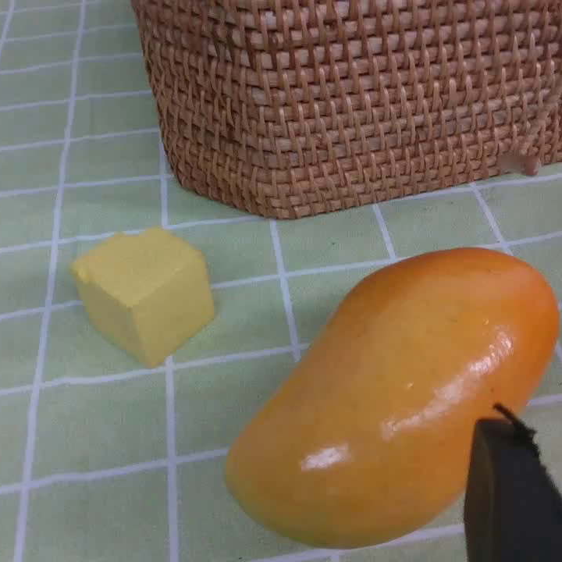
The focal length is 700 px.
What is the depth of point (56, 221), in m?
0.333
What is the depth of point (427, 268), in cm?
23.0
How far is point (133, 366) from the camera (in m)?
0.271
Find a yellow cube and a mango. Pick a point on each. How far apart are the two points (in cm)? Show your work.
Yellow cube: pixel (140, 275), depth ≈ 25.1 cm
Mango: pixel (431, 348), depth ≈ 20.3 cm
Offset in the image plane ≈ 9.8 cm
Depth offset = 25.1 - 20.3 = 4.8 cm
Total distance = sqrt(offset in the image plane^2 + depth offset^2) = sqrt(9.8^2 + 4.8^2) = 10.9 cm
